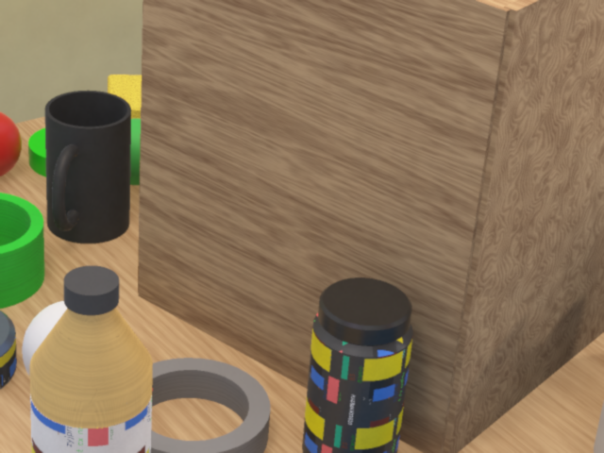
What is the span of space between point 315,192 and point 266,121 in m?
0.057

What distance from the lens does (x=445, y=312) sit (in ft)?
3.079

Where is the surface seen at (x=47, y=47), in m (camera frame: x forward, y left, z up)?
(1.502, 0.255, 0.180)

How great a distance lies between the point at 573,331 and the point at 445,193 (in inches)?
9.17

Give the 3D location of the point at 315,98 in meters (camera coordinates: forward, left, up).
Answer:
(0.943, -0.009, 0.081)

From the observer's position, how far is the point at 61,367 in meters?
0.813

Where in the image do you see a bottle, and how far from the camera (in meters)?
(91,375), 0.811 meters

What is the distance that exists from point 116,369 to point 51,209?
15.73 inches

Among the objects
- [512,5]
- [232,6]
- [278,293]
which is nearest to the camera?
[512,5]

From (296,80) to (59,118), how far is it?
30.9 centimetres

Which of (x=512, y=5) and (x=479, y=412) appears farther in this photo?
(x=479, y=412)

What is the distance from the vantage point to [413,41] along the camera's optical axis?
877 millimetres

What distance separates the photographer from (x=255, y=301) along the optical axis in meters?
1.050

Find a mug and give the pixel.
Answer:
(88, 166)

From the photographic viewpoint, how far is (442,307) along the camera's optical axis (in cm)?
93.9

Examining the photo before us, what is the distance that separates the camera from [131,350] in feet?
2.707

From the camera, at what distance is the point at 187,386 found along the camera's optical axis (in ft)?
3.363

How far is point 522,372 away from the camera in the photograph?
1037mm

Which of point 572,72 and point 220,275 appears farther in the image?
point 220,275
